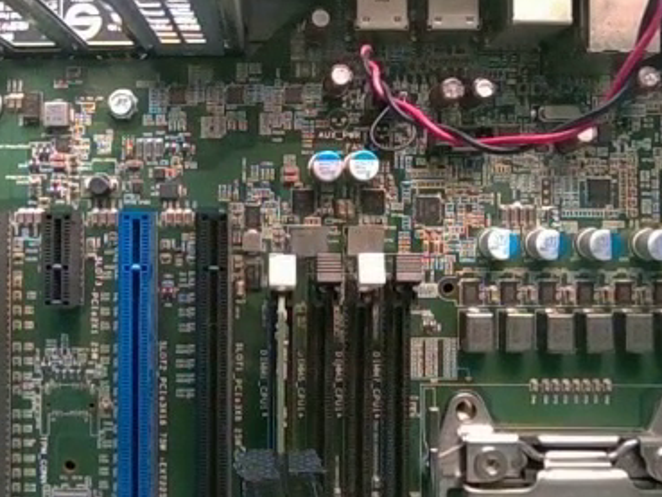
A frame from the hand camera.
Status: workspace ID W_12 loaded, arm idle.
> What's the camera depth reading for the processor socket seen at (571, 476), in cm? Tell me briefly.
Looks like 19.6 centimetres.
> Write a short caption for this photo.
A green computer motherboard seen from above, with expansion slots, memory slots and a red and black cable.
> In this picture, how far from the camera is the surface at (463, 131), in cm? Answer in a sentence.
Its depth is about 19.0 centimetres.
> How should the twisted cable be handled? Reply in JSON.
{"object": "red and black cable", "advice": "Move it gently without tugging, and avoid snagging nearby components."}
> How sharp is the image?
Slightly soft and low resolution
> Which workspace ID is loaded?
W_12
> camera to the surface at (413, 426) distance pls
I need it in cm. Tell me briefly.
Roughly 19.8 centimetres.
